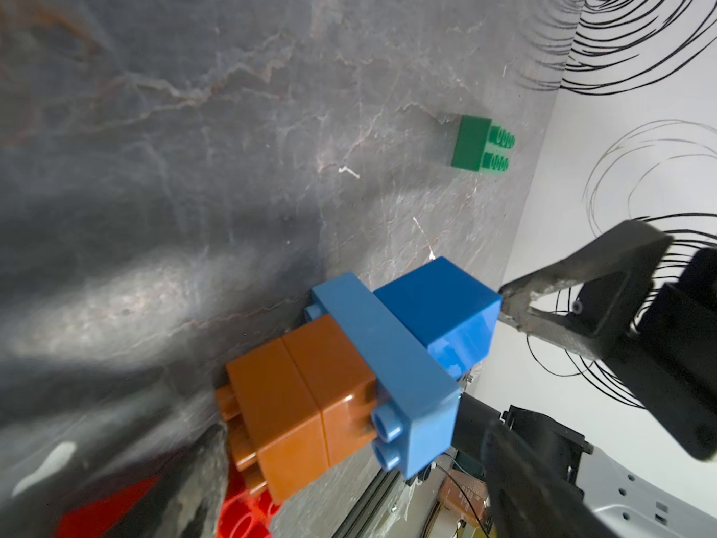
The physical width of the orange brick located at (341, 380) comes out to 1.9 cm.
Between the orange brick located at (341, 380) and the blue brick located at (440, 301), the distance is 4.9 cm.
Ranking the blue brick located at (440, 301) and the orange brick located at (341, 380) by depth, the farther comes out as the blue brick.
